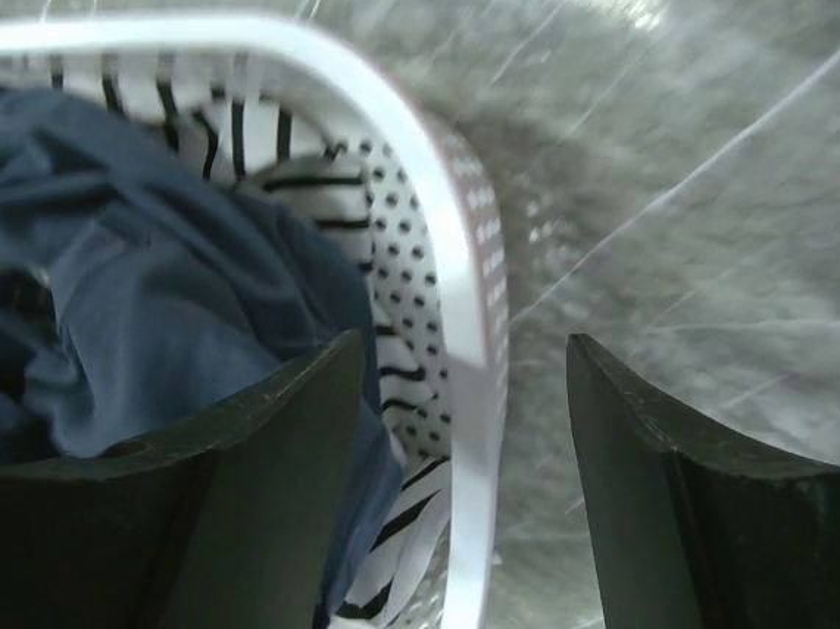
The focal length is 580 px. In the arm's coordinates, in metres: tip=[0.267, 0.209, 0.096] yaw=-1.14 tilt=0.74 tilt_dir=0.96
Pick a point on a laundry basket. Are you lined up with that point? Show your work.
Laundry basket: pixel (439, 262)
Going straight down, the gripper lands at: (461, 344)
Error right in the picture ~ -0.004 m
Error up in the picture ~ 0.022 m
Picture right, in the arm's axes = (cos(yaw), sin(yaw)) = (cos(-1.14), sin(-1.14)) = (0.418, -0.909)
Picture up, in the arm's axes = (-sin(yaw), cos(yaw)) = (0.909, 0.418)
Move = error right * picture right + error up * picture up = -0.004 * (0.418, -0.909) + 0.022 * (0.909, 0.418) = (0.018, 0.013) m
New position = tip + move = (0.267, 0.209) + (0.018, 0.013) = (0.285, 0.222) m
Distance to move = sqrt(0.018**2 + 0.013**2) = 0.022 m
Lined up (within 0.02 m)? 0.022 >= 0.02, so no
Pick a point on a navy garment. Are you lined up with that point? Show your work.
Navy garment: pixel (191, 287)
Going straight down, the gripper lands at: (461, 344)
Error right in the picture ~ -0.083 m
Error up in the picture ~ 0.008 m
Picture right, in the arm's axes = (cos(yaw), sin(yaw)) = (cos(-1.14), sin(-1.14)) = (0.418, -0.909)
Picture up, in the arm's axes = (-sin(yaw), cos(yaw)) = (0.909, 0.418)
Move = error right * picture right + error up * picture up = -0.083 * (0.418, -0.909) + 0.008 * (0.909, 0.418) = (-0.027, 0.079) m
New position = tip + move = (0.267, 0.209) + (-0.027, 0.079) = (0.240, 0.288) m
Distance to move = sqrt((-0.027)**2 + 0.079**2) = 0.083 m
Lined up (within 0.02 m)? 0.083 >= 0.02, so no
